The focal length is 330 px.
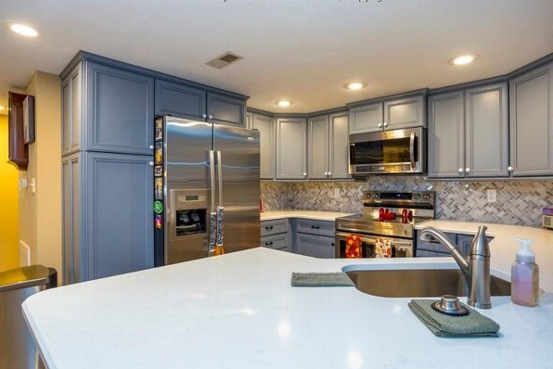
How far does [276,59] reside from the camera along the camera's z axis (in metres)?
2.51

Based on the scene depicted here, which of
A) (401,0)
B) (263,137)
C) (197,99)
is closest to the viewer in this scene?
(401,0)

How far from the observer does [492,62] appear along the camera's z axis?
8.24 ft

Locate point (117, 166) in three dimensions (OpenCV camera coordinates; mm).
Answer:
(-1240, -141, 2602)

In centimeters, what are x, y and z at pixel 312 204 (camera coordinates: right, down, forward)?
(51, 28, 466)

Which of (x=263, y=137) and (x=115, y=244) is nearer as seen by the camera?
(x=115, y=244)

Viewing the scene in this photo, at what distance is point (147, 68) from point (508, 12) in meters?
2.50

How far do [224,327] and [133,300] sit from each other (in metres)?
0.39

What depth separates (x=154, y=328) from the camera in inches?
34.7

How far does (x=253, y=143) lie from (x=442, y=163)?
1847 millimetres

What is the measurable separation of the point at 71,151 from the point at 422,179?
3352mm

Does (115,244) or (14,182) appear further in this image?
(14,182)

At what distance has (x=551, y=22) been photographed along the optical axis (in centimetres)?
190

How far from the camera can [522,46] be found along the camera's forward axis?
2.22 meters

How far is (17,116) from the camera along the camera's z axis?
10.3 feet

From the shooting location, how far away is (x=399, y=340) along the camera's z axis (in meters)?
0.80

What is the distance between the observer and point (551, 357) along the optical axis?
716 mm

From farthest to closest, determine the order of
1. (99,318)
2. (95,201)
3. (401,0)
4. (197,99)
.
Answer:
1. (197,99)
2. (95,201)
3. (401,0)
4. (99,318)

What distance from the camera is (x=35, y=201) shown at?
9.54 ft

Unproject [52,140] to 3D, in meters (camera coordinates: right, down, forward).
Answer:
(-1.93, -0.38, 2.89)

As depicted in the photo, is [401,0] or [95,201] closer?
[401,0]

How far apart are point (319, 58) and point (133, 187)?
1.79 meters

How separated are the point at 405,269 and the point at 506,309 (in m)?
0.55
